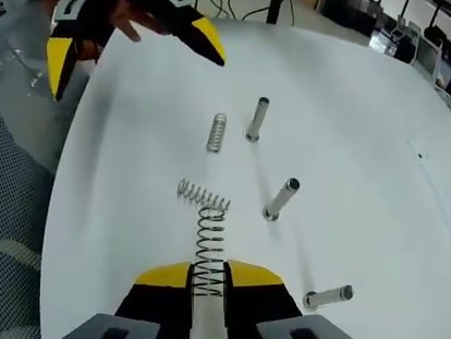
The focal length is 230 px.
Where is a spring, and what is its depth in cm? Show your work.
Location: (193, 193)
Opposite edges: (179, 186), (227, 208)
Size in the image = √((227 - 179)² + (208 - 186)²) = 53 px
Actual size ≈ 5.2 cm
Distance from the camera = focal length · actual size / size in the image = 230 · 5.2 / 53 = 22.6 cm
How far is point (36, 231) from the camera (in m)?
0.202
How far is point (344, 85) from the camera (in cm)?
39.3
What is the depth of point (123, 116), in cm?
28.6
